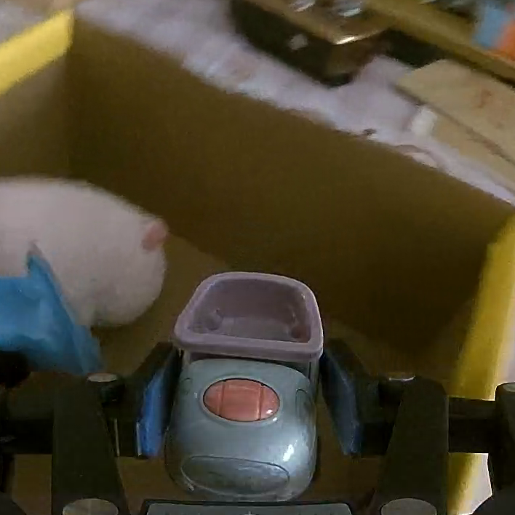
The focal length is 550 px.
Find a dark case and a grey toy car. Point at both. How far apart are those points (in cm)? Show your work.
Dark case: at (301, 26), depth ≈ 43.1 cm
Grey toy car: at (243, 419), depth ≈ 11.0 cm
Gap in the image plane ≈ 20.9 cm
Depth gap = 43.1 - 11.0 = 32.1 cm
Straight-line distance = √(gap in the image plane² + depth gap²) = √(20.9² + 32.1²) = 38.3 cm
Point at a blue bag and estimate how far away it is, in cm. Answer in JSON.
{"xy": [17, 321], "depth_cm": 15.6}
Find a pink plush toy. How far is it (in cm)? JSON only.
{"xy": [61, 252], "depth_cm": 20.7}
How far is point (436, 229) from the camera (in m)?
0.222
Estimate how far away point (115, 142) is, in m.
0.283
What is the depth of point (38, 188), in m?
0.213
